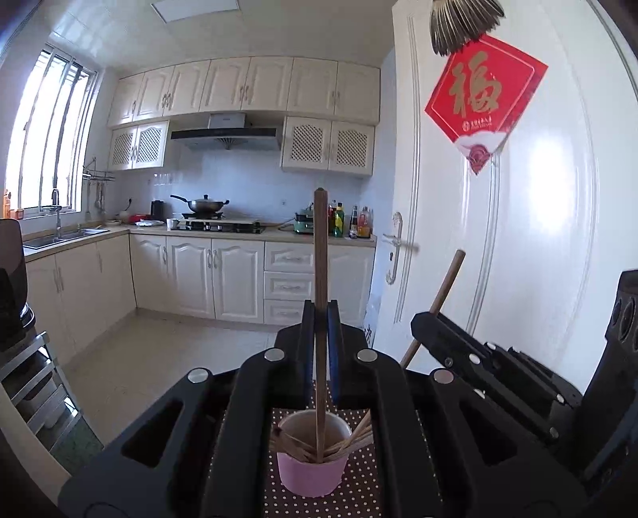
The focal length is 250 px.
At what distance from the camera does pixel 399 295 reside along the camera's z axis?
78.5 centimetres

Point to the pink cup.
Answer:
[310, 473]

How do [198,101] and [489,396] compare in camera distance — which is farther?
[198,101]

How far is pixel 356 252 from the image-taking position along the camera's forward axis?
1805 mm

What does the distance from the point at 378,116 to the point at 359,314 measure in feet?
5.307

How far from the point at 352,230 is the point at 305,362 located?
6.184 feet

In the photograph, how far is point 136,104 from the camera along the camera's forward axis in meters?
1.522

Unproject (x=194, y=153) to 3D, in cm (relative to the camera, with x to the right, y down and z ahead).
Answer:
(-119.3, -88.0, 200.3)

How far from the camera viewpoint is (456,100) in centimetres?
49.0

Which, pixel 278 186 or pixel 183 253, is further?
pixel 278 186

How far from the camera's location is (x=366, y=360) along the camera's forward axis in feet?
0.245

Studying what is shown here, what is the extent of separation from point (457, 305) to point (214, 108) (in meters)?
2.064

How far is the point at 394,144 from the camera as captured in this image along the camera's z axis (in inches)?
61.27

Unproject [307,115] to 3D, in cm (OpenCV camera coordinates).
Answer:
(-11.1, -105.9, 180.5)

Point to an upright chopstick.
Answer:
(321,279)

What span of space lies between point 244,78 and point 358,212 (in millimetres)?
1474

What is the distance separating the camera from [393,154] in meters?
1.588

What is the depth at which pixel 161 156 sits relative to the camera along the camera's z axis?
1.753 m

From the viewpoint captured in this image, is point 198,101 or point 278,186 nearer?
point 198,101
